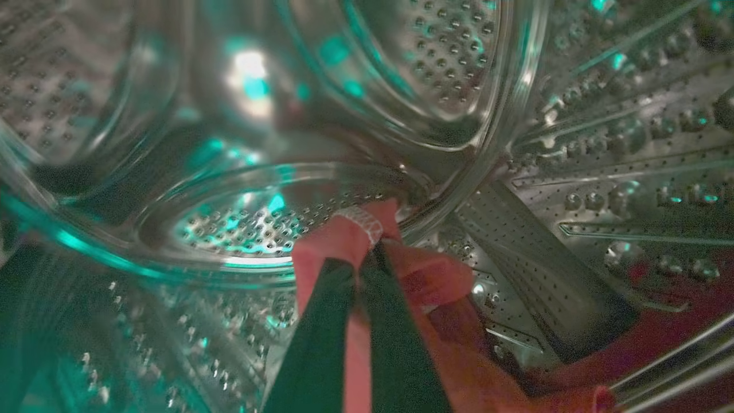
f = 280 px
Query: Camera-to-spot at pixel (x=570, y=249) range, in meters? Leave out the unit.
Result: 0.217
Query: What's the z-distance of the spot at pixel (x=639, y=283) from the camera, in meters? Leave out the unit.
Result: 0.181
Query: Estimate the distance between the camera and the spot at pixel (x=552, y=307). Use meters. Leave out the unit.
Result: 0.205
